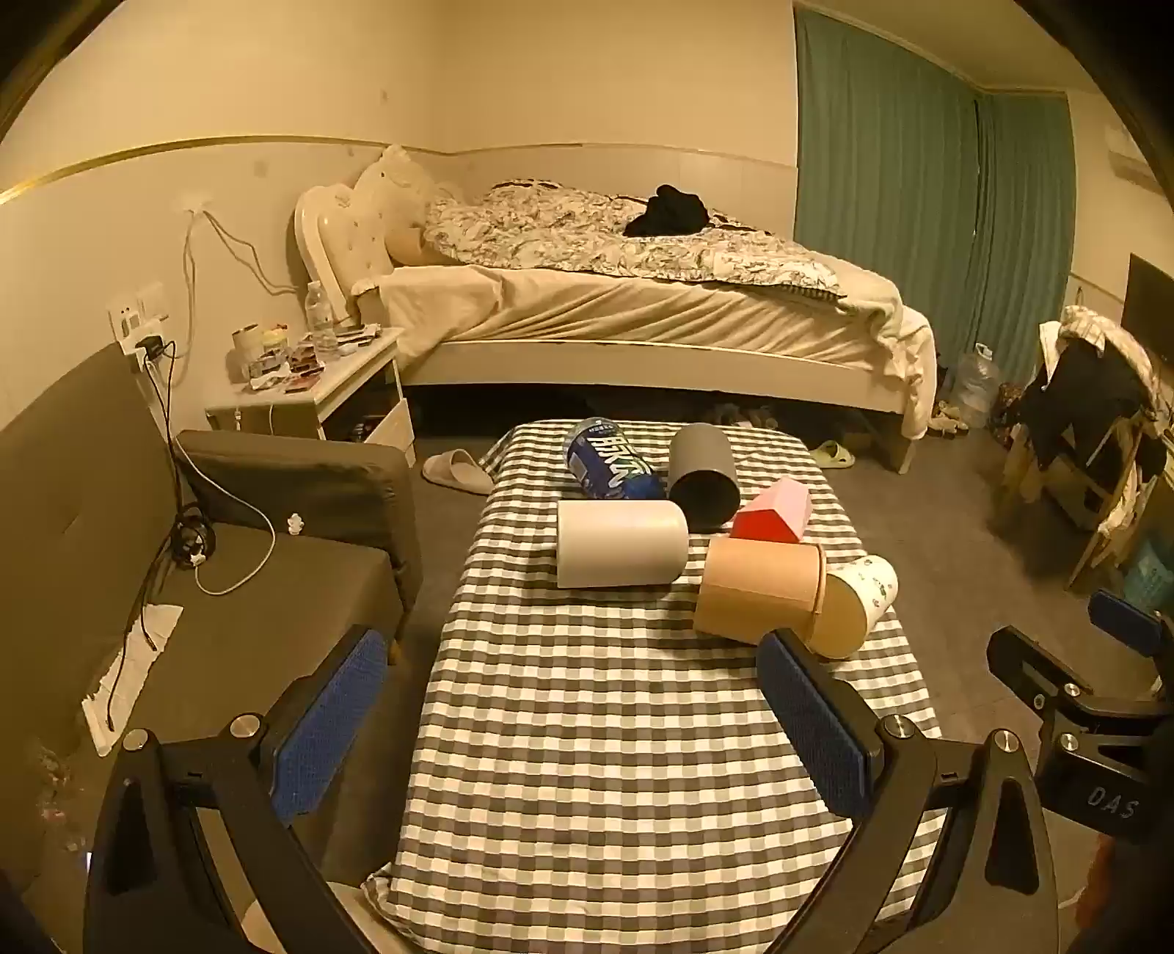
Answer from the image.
Question: What gripper opening do I need for the white cylinder at pixel <609, 541>?
A) 7 centimetres
B) 14 centimetres
Answer: A

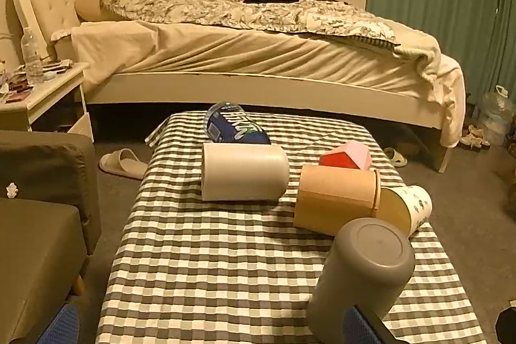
Question: What gripper opening do I need for the white roll at pixel <237, 170>?
A) 7 centimetres
B) 11 centimetres
C) 4 centimetres
Answer: A

